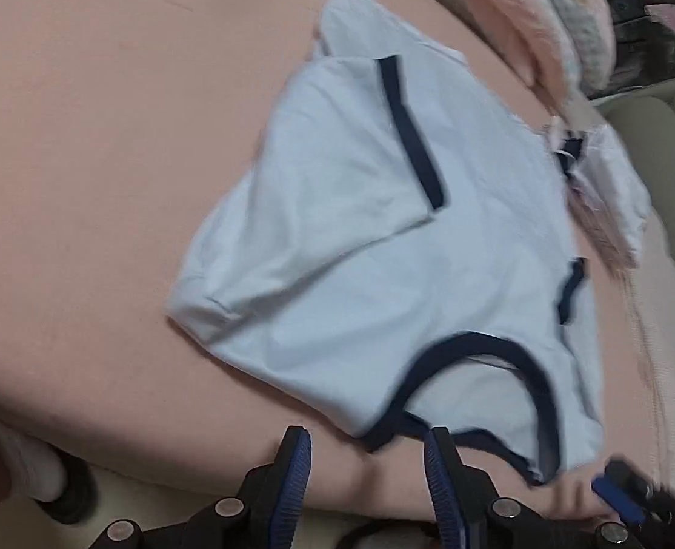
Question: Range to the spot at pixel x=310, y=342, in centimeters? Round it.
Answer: 15

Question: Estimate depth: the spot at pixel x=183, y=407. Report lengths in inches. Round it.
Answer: 5

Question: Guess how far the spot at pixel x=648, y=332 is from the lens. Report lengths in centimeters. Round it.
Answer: 49

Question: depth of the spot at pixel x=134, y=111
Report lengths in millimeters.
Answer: 162

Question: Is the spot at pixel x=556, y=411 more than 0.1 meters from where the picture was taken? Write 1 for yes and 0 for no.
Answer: 1

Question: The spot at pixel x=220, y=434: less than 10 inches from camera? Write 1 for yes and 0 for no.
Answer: 1

